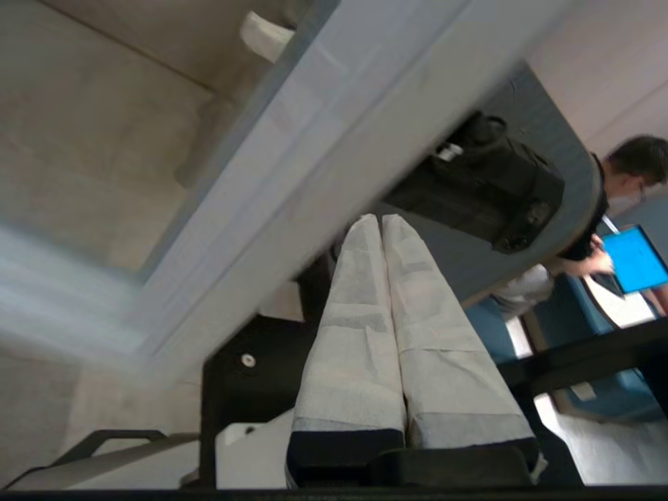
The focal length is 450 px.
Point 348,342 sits 0.088 metres from the camera.
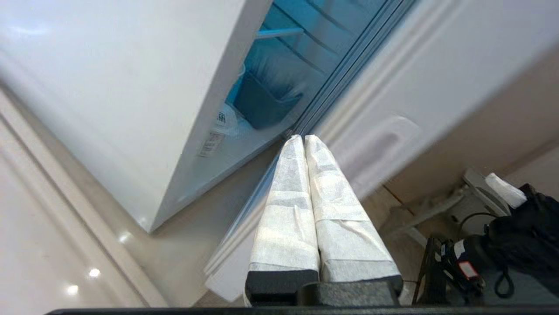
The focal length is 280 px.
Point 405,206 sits 1.496 metres from the camera.
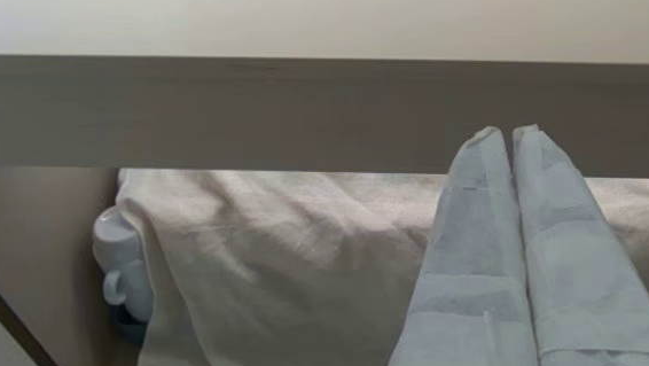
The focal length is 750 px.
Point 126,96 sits 0.483 metres from the camera.
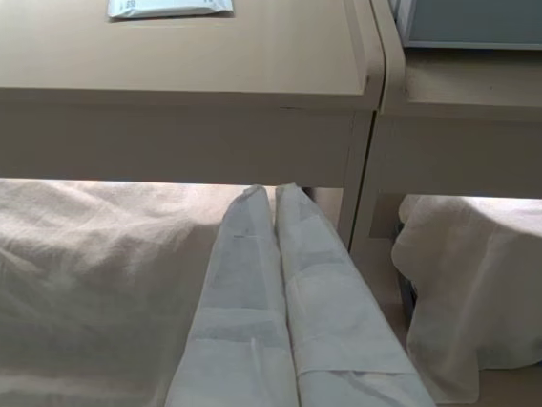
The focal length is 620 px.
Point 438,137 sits 0.533 metres from the camera.
